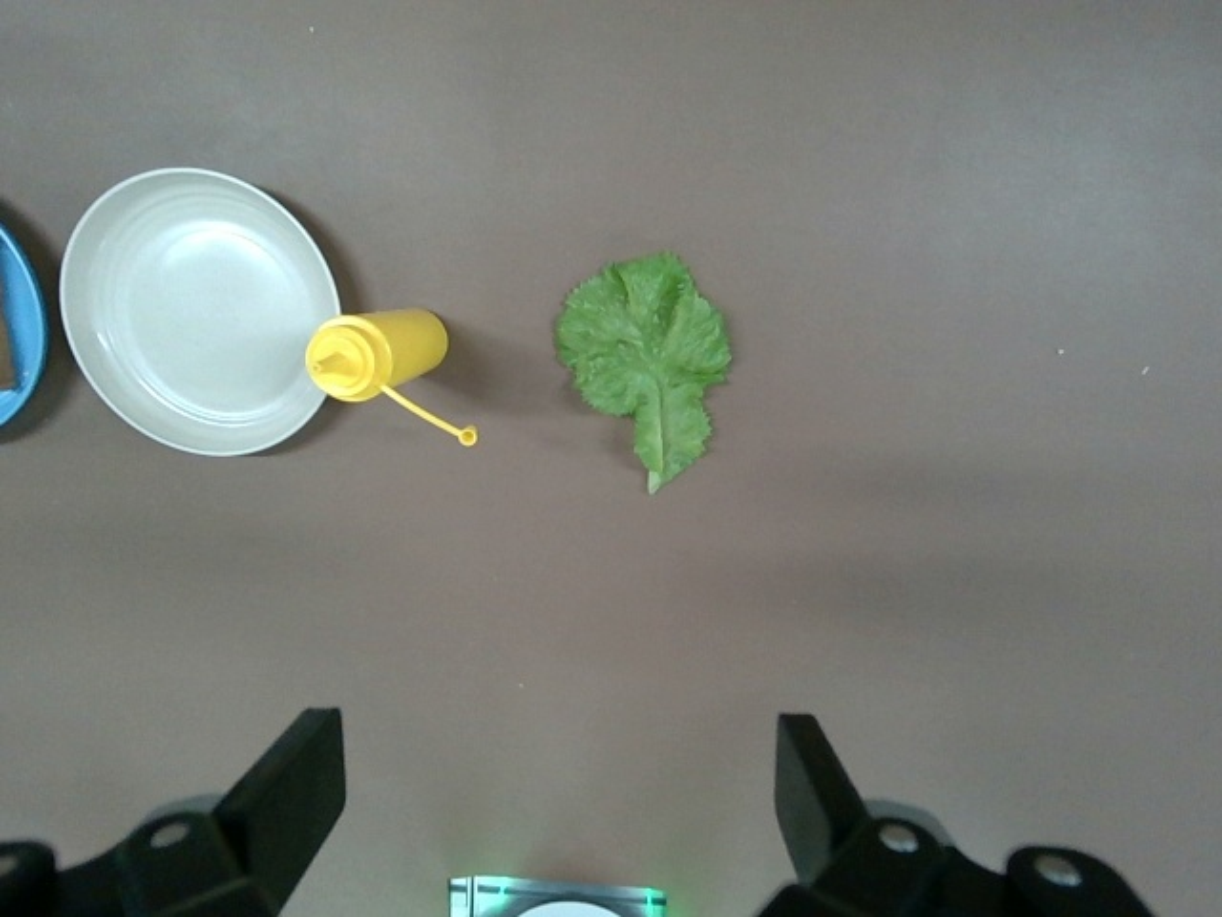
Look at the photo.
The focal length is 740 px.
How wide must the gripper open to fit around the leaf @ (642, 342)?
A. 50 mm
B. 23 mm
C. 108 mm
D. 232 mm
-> C
